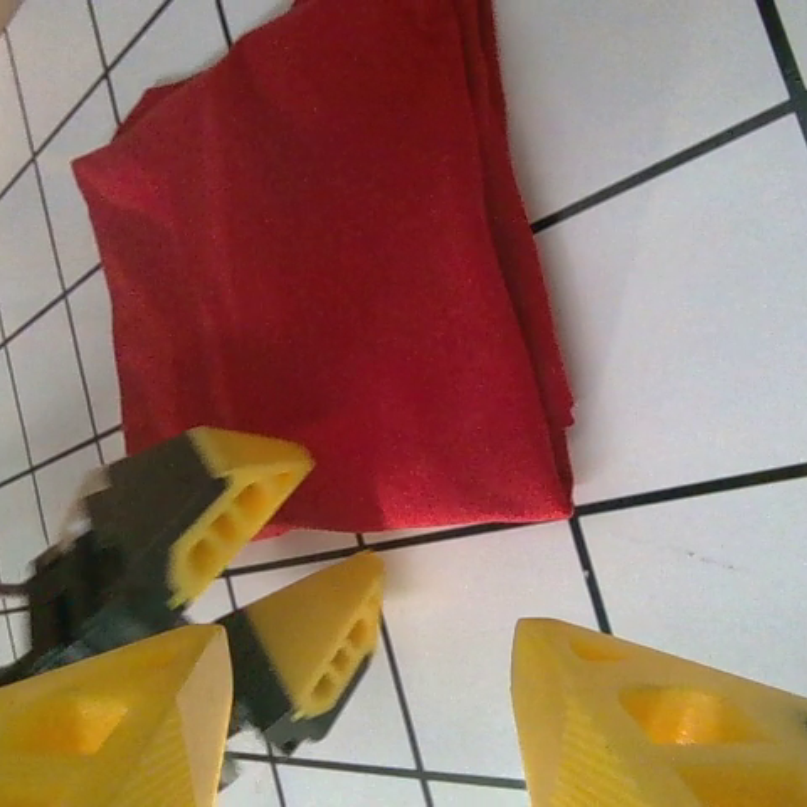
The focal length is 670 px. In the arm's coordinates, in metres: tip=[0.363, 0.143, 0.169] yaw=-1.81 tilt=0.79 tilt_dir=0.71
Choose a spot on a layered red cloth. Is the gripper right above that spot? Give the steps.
Layered red cloth: pixel (320, 261)
Where the gripper would land: (677, 497)
Error right in the image ≈ -0.130 m
Error up in the image ≈ 0.090 m
Image right, in the arm's axes = (cos(yaw), sin(yaw)) = (cos(-1.81), sin(-1.81)) = (-0.237, -0.972)
Image up, in the arm's axes = (-sin(yaw), cos(yaw)) = (0.972, -0.237)
Move = error right * image right + error up * image up = -0.130 * (-0.237, -0.972) + 0.090 * (0.972, -0.237) = (0.118, 0.105) m
New position = tip + move = (0.363, 0.143) + (0.118, 0.105) = (0.481, 0.248) m
Distance to move = sqrt(0.118^2 + 0.105^2) = 0.158 m
Lined up (within 0.02 m)? 0.158 >= 0.02, so no
